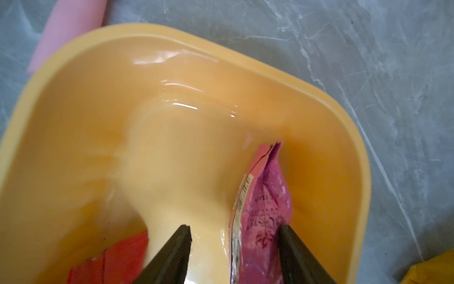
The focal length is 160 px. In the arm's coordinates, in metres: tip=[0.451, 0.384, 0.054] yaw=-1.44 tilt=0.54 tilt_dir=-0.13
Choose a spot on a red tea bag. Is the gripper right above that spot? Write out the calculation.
Red tea bag: at (262, 208)
Spot straight below the gripper: (232, 233)
Gap right in the image ≈ 0.014 m
Gap up in the image ≈ 0.017 m
Image right, in the arm's axes = (cos(yaw), sin(yaw)) = (cos(-1.44), sin(-1.44)) = (0.130, -0.991)
Image up, in the arm's axes = (-sin(yaw), cos(yaw)) = (0.991, 0.130)
Move = gap right * image right + gap up * image up = 0.014 * (0.130, -0.991) + 0.017 * (0.991, 0.130) = (0.019, -0.012) m
Goal = tip + move = (0.451, 0.384) + (0.019, -0.012) = (0.470, 0.372) m
Length of the move = sqrt(0.019^2 + (-0.012)^2) = 0.022 m
Lined up (within 0.02 m)? 0.022 >= 0.02, so no
